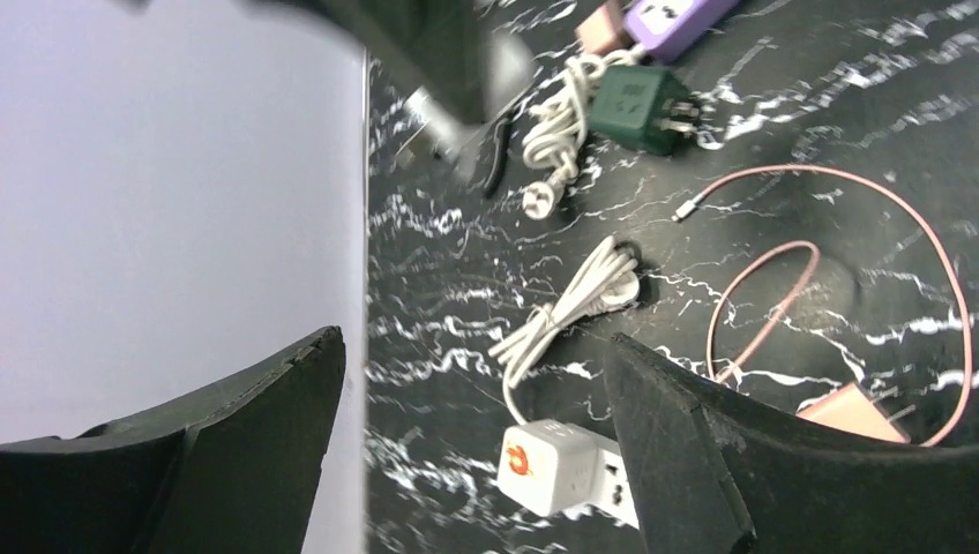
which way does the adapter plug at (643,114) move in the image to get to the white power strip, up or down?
down

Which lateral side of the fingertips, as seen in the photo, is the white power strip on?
right

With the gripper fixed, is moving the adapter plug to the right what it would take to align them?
Nope.

